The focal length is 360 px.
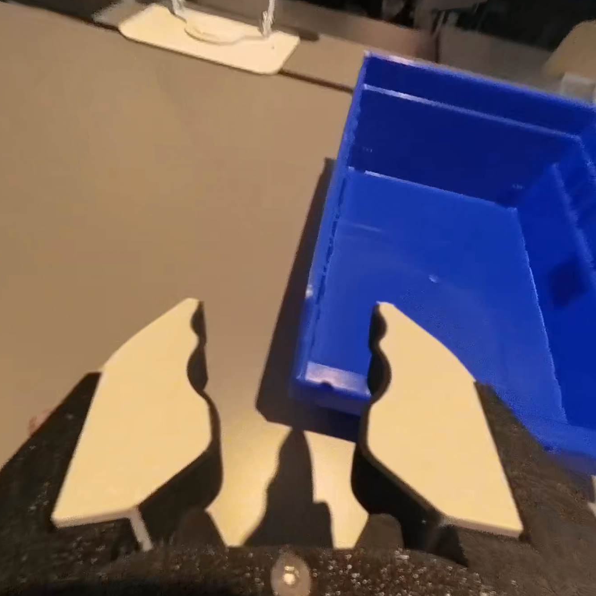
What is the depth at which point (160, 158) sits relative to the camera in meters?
0.36

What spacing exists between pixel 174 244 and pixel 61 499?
261 mm

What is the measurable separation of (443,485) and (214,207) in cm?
31.1

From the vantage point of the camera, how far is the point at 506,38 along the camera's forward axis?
7.117 feet

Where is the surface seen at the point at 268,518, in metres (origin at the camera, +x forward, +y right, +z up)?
(0.188, -0.017, -0.121)

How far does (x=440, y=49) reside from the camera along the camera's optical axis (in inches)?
73.52

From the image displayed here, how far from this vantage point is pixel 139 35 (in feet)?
1.68

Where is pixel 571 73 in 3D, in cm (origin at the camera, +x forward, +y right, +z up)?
(164.3, 114.5, 93.5)

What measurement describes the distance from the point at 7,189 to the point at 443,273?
38.1 cm

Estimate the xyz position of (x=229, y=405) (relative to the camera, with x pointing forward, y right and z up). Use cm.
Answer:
(22.3, -4.4, -7.0)

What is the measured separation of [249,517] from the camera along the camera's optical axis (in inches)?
7.34

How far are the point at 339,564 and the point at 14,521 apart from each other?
5.2 centimetres

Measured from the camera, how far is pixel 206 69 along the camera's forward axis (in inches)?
19.35

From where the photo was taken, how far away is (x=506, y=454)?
2.72 inches

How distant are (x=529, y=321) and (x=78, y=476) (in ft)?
1.09

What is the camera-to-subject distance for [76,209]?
306 mm

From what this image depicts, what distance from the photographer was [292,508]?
0.631 feet
